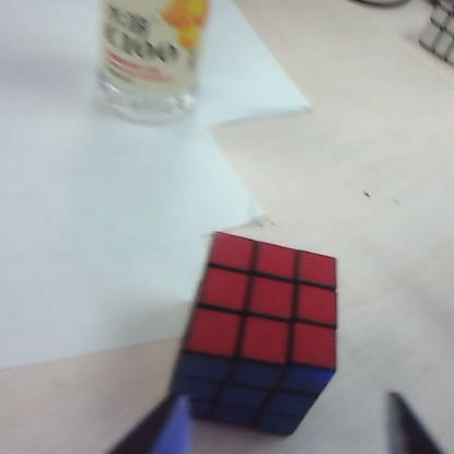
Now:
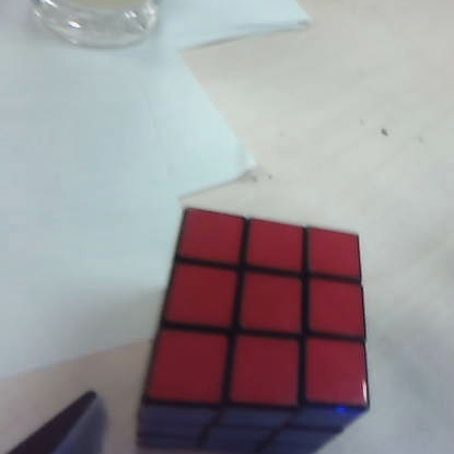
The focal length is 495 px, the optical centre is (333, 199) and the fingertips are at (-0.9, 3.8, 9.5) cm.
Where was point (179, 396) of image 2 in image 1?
[208, 349]
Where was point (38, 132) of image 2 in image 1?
[99, 183]
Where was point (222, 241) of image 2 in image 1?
[239, 255]
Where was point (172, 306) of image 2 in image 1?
[205, 294]
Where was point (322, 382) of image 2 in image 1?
[303, 351]
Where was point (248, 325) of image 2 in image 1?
[255, 310]
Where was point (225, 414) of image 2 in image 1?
[237, 366]
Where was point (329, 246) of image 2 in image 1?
[314, 264]
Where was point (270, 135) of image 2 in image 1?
[275, 192]
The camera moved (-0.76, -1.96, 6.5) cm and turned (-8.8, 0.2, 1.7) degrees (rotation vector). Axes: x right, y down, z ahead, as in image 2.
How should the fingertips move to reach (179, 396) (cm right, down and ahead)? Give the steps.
In image 1: (208, 349)
Lens distortion: small
Corrected for the turn = (208, 349) rotated by (8.8, -0.2, -1.7) degrees = (214, 273)
Shift in y = 273 - 396 = -123 px
Pixels from centre = 273 - 199 = 74 px
Depth = (focal length * move down - pixels from centre * move ahead) / shift = (495 * (-1.96) - 74 * 6.5) / (-123) = (-970.2 - 481) / (-123) = -1451.2 / (-123) = 11.8 cm
Right of the camera = (x - centre x) * depth / focal length = (179 - 333) * 11.8 / 495 = -3.7 cm
Down from the camera = (y - centre y) * depth / focal length = (396 - 199) * 11.8 / 495 = 4.7 cm
Offset = (right, down, depth) - fingertips = (-3.7, 4.7, 11.8) - (-0.9, 3.8, 9.5) = (-2.8, 0.9, 2.3) cm
Between the fingers? no
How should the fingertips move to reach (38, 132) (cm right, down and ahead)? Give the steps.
In image 1: (99, 183)
Lens distortion: small
Corrected for the turn = (99, 183) rotated by (8.8, -0.2, -1.7) degrees = (92, 113)
Shift in x = 92 - 38 = 54 px
Pixels from centre = 92 - 333 = -241 px
Depth = (focal length * move right - pixels from centre * move ahead) / shift = (495 * (-0.76) - (-241) * 6.5) / 54 = (-376.2 - (-1566.5)) / 54 = 1190.3 / 54 = 22.0 cm
Right of the camera = (x - centre x) * depth / focal length = (38 - 333) * 22.0 / 495 = -13.1 cm
Down from the camera = (y - centre y) * depth / focal length = (132 - 199) * 22.0 / 495 = -3.0 cm
Offset = (right, down, depth) - fingertips = (-13.1, -3.0, 22.0) - (-0.9, 3.8, 9.5) = (-12.2, -6.8, 12.5) cm
Between the fingers? no
